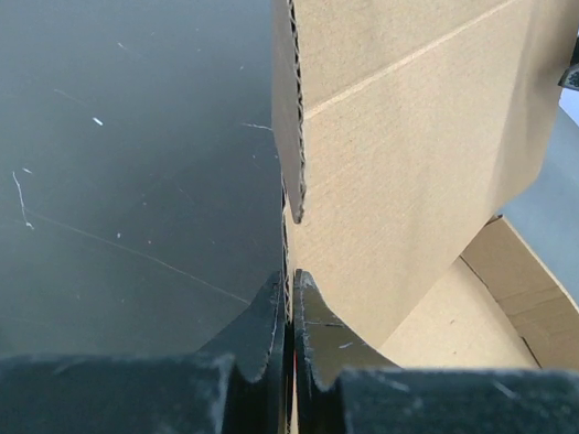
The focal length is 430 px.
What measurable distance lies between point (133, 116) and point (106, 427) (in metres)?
0.330

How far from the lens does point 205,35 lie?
39.2 centimetres

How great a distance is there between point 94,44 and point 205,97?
0.093 meters

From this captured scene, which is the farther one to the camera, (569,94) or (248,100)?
(569,94)

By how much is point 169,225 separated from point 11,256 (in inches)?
3.88

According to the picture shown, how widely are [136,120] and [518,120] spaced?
0.284 m

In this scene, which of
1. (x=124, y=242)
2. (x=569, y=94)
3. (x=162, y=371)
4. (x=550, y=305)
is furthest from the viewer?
(x=569, y=94)

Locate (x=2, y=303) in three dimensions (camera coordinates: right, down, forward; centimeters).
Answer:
(-16.7, 5.0, 24.6)

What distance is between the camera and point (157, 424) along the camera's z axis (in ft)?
0.101

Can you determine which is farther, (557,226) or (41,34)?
(557,226)

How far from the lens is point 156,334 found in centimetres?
27.6

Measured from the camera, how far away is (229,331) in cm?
9.3

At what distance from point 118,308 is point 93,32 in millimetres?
222

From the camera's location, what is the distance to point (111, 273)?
0.279 m

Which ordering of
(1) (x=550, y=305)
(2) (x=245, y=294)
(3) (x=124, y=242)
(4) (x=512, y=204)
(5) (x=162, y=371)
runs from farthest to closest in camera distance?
(4) (x=512, y=204) > (1) (x=550, y=305) > (2) (x=245, y=294) > (3) (x=124, y=242) > (5) (x=162, y=371)

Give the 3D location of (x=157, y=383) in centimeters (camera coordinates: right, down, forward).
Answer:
(-1.0, 1.3, 3.3)

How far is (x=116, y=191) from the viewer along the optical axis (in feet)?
0.988

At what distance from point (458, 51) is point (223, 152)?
197 mm

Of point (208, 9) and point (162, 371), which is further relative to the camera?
point (208, 9)

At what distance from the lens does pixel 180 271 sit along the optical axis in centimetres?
29.9

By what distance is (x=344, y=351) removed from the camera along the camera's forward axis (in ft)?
0.266

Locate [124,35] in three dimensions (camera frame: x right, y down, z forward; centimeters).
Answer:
(-13.6, -14.9, 35.3)

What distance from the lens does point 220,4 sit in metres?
0.414
